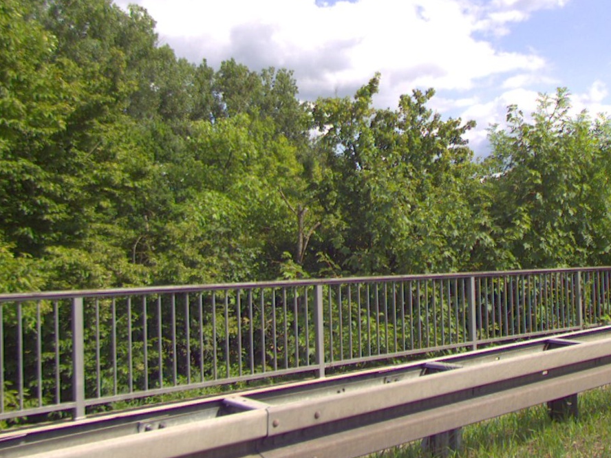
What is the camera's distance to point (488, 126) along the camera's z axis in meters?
11.7

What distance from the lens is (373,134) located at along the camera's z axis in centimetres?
1593

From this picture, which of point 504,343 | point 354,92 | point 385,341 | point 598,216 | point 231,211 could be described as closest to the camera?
point 385,341

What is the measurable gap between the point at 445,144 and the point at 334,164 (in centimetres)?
261

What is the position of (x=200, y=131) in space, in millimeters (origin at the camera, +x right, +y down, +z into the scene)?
(-2161, -1934, 14241)

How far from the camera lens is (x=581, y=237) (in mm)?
10975

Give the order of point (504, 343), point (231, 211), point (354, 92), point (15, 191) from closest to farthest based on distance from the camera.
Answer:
point (504, 343) < point (15, 191) < point (231, 211) < point (354, 92)

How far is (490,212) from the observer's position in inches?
428

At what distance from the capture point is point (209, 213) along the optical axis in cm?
1362

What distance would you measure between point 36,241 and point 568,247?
26.3ft

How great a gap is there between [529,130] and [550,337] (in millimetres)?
3485

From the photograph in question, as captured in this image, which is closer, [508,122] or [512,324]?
[512,324]

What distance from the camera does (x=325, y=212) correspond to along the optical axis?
16.0m

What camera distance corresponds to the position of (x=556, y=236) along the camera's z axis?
1186 centimetres

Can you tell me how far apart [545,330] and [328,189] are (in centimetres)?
678

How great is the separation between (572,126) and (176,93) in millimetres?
70205

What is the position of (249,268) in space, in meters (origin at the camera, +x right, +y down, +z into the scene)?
(-1.22, 0.85, 15.18)

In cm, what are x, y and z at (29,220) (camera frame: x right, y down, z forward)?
(-424, -13, 1067)

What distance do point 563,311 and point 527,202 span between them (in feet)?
5.46

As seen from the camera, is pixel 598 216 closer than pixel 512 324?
No

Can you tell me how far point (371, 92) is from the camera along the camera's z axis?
1568 cm

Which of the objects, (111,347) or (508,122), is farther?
(508,122)

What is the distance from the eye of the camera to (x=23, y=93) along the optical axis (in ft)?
28.8
